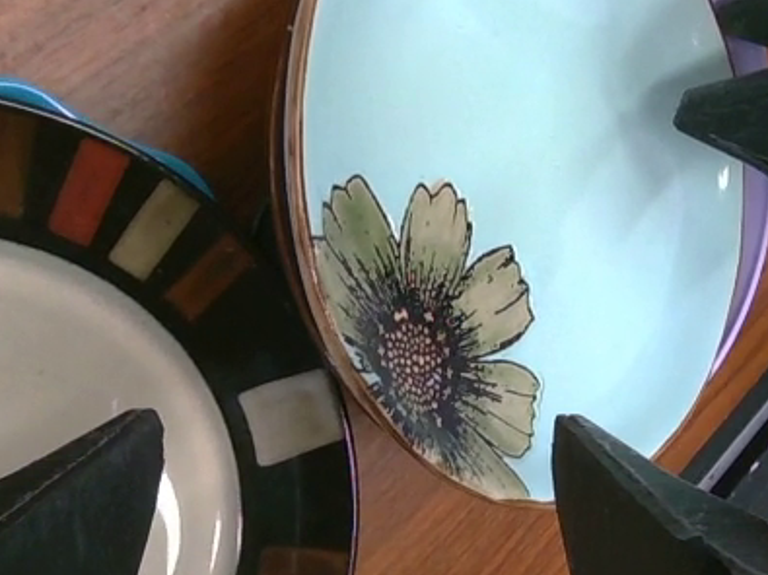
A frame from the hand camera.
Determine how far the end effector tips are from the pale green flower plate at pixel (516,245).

105 millimetres

